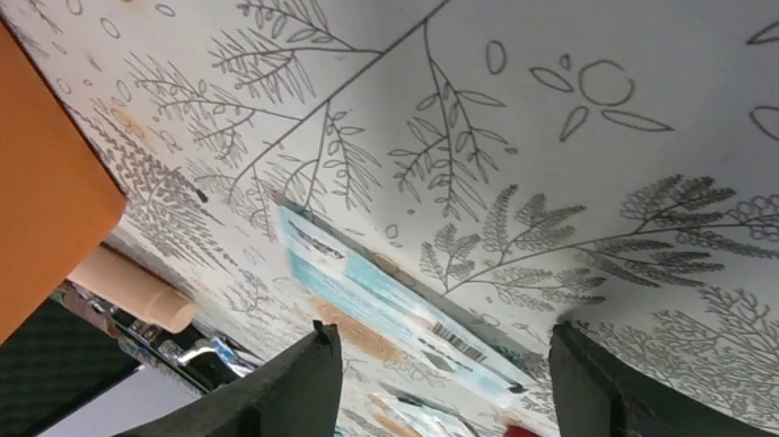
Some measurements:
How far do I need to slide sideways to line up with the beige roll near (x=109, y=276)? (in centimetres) Left by 24.7 cm
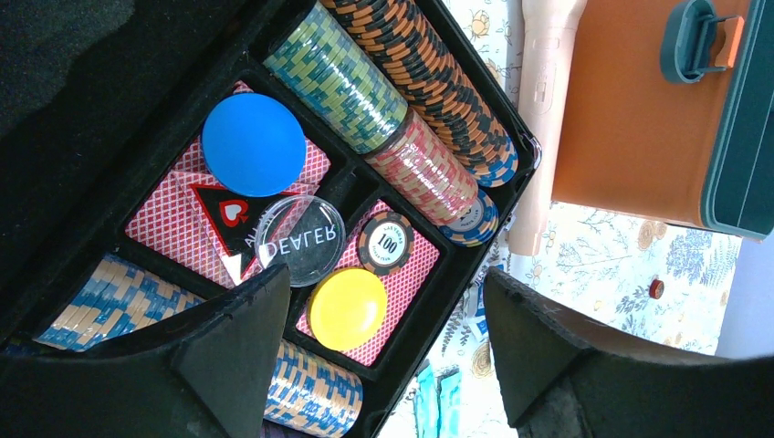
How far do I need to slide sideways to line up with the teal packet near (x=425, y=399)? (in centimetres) Right by 3.1 cm
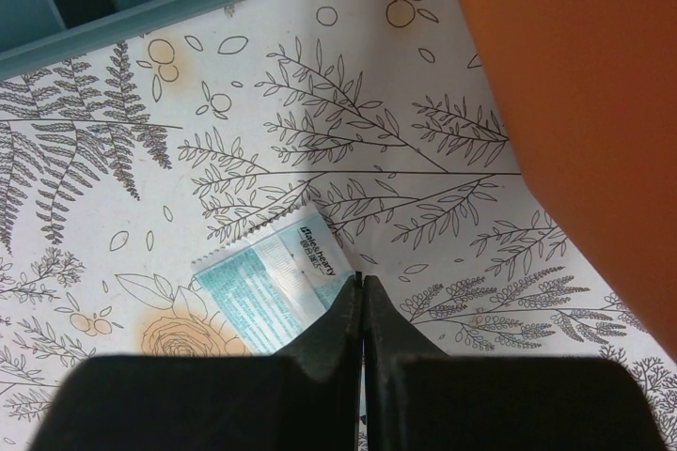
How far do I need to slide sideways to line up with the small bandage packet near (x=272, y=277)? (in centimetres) Left by 3.6 cm
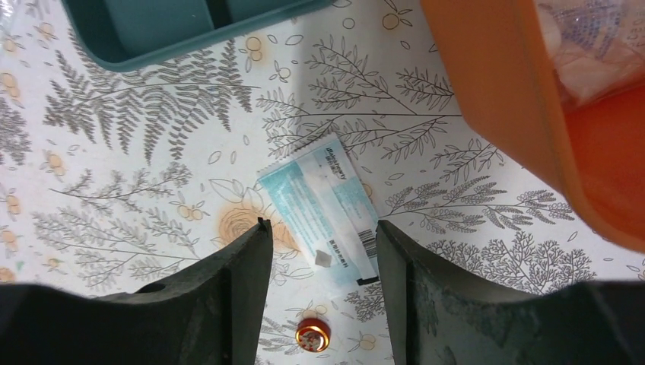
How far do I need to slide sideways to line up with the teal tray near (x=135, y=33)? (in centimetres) Left by 11.5 cm
